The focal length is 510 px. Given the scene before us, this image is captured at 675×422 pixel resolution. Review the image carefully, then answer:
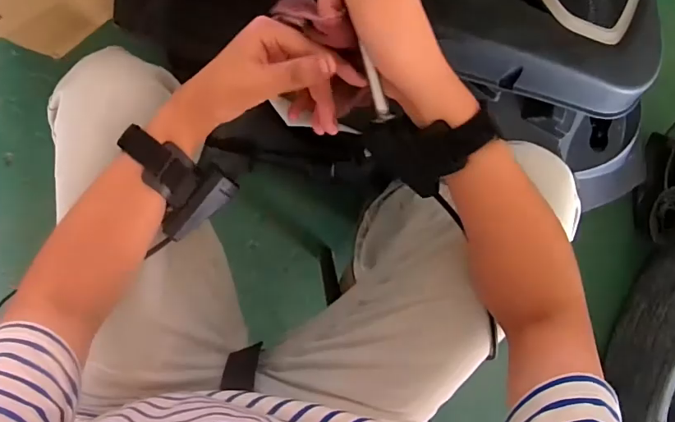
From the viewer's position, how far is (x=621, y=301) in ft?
3.572

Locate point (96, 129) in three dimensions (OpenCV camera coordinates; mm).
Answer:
(-200, -67, 385)

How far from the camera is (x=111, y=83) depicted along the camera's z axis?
1.260 ft

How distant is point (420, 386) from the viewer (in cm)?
42.6

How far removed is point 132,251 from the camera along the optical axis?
371mm

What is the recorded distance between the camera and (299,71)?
0.318 metres

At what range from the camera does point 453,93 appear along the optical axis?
1.034 ft

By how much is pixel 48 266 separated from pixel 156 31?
375 mm

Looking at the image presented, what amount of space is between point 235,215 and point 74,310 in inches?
21.29

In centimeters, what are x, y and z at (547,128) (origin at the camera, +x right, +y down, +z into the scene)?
(32.3, -10.8, 71.0)

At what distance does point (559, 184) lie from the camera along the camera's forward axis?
1.346 feet

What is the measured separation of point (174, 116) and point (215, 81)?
46 mm

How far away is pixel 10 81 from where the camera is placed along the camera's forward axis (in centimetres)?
79.7

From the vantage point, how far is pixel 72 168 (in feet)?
1.285

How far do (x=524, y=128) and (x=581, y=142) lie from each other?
0.477ft

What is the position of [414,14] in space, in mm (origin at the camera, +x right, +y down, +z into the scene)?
(54, -120, 302)
